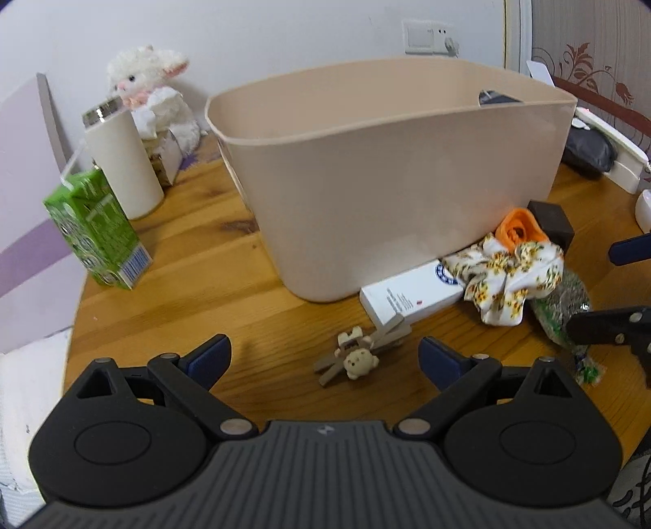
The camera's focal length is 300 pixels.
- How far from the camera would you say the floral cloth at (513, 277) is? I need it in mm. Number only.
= 140
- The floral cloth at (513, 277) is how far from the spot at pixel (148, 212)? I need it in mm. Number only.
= 384
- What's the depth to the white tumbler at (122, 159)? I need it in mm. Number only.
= 279
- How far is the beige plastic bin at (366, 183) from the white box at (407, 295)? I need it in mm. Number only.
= 80
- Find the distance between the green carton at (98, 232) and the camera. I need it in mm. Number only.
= 196
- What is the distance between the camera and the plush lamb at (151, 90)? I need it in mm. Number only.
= 379
